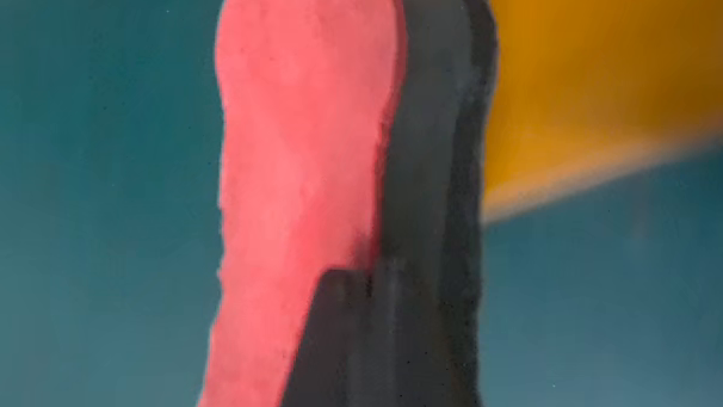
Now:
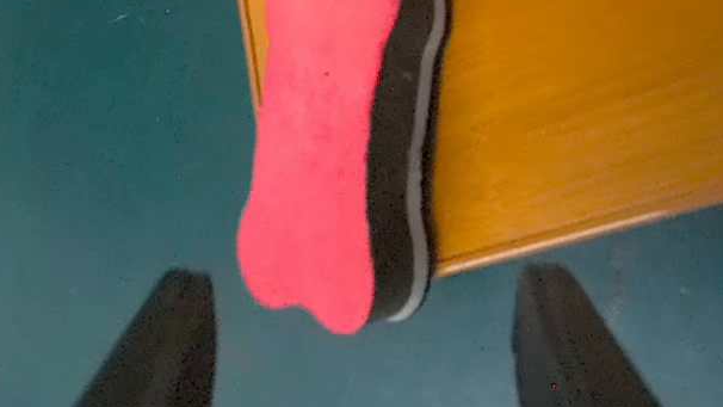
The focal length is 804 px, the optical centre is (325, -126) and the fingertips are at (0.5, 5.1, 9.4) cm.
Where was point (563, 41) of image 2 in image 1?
[584, 1]
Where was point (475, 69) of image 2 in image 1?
[509, 28]
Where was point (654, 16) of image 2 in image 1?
out of view
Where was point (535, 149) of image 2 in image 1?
[560, 92]
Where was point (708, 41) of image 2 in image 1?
out of view
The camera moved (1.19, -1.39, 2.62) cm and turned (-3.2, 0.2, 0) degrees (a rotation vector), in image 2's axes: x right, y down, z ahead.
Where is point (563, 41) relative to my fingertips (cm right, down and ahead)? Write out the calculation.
Match in image 1: (584, 1)
Lens distortion: small
With the camera's turn undone = (584, 1) rotated by (3.2, -0.2, 0) degrees = (579, -45)
Parallax in y = -45 − 41 = -86 px
Pixels from centre = -45 − (-126) = 81 px
Depth = (focal length × move down − pixels from centre × move ahead) / parallax = (804 × (-1.39) − 81 × 2.62) / (-86) = (-1117.56 − 212.22) / (-86) = -1329.78 / (-86) = 15.5 cm
Right of the camera ≈ 4.6 cm
Down from the camera ≈ 3.0 cm
From the fingertips = (right, down, depth) − fingertips = (4.6, 3.0, 15.5) − (0.5, 5.1, 9.4) = (4.1, -2.1, 6.1) cm
Between the fingers? no
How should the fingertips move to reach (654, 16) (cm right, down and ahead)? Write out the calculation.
Match in image 1: out of view, so can't triangulate
Estimated depth ≈ 15.1 cm
Right of the camera ≈ 6.2 cm
Down from the camera ≈ 2.5 cm
From the fingertips = (right, down, depth) − fingertips = (6.2, 2.5, 15.1) − (0.5, 5.1, 9.4) = (5.7, -2.6, 5.7) cm
Between the fingers? no
